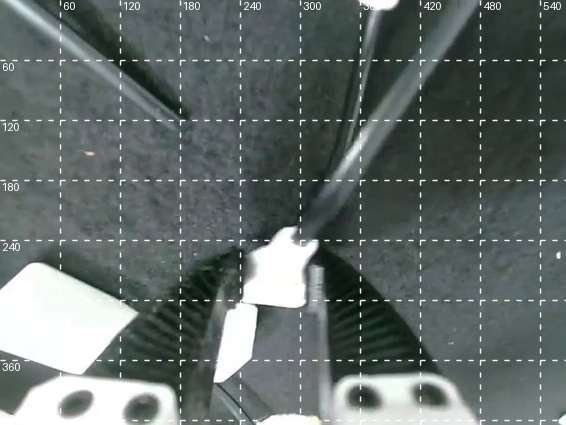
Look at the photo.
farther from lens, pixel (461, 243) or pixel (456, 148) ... pixel (461, 243)
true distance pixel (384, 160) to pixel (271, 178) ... 3.2 cm
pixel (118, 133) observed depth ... 10.6 cm
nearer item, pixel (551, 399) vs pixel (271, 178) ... pixel (271, 178)
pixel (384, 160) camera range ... 11.4 cm
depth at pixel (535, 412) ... 23.9 cm
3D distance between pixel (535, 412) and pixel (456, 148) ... 21.6 cm
